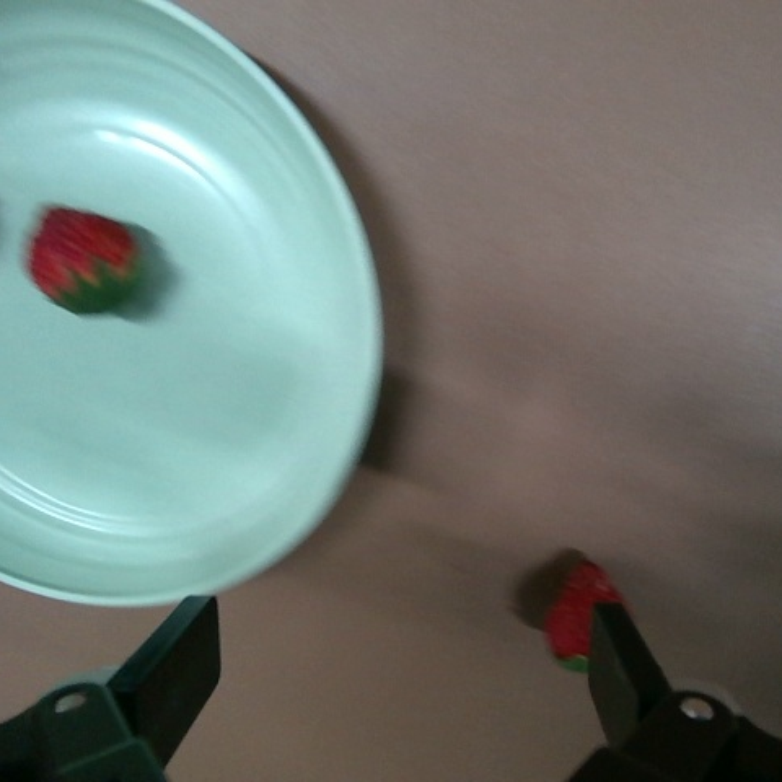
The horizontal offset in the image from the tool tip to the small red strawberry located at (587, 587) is 6.1 cm to the right.
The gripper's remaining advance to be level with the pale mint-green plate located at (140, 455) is 6.7 cm.
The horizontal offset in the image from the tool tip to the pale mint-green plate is 10.0 cm to the left.
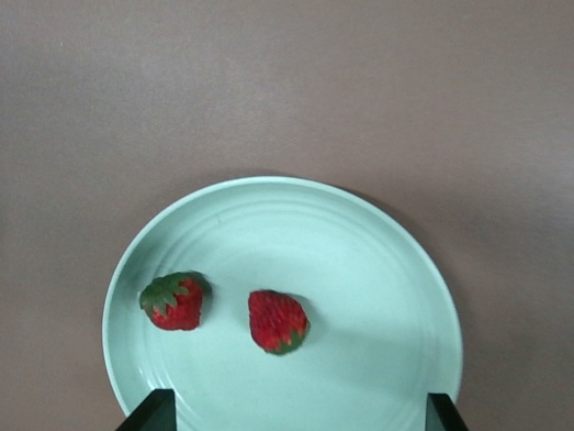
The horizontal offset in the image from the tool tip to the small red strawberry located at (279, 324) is 1.6 cm to the left.
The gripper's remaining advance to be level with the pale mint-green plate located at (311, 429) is 9.6 cm.
